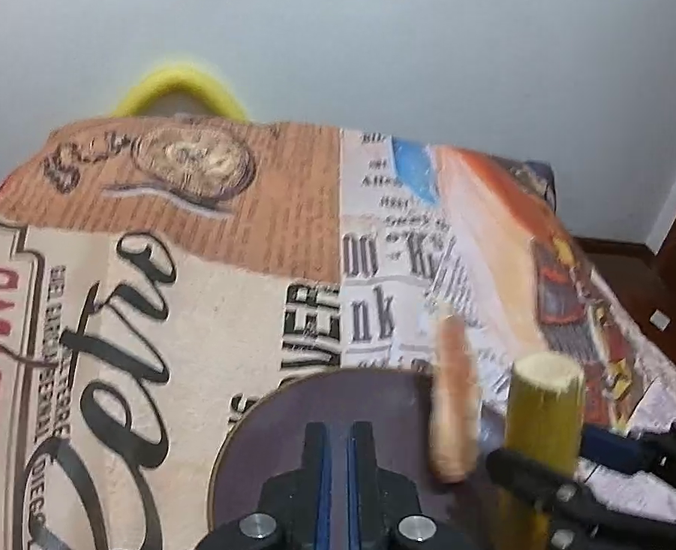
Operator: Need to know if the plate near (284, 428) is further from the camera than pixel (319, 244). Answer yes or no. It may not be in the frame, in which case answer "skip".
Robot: no
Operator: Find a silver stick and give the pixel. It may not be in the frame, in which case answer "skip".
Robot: skip
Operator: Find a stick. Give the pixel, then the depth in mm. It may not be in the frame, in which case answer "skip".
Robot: (541, 428), 168 mm
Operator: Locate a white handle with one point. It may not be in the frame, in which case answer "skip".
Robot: skip
